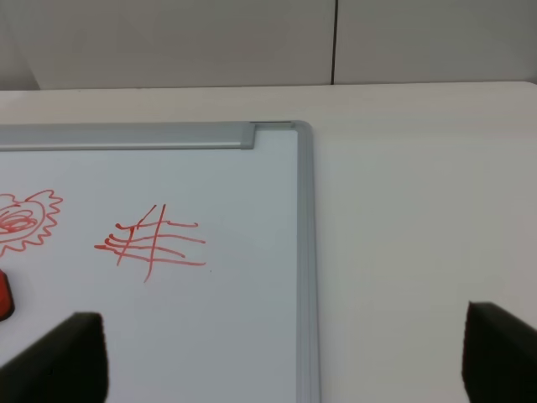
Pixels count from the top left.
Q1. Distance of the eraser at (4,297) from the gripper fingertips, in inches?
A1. 16.0 inches

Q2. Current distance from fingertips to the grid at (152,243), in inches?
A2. 15.7 inches

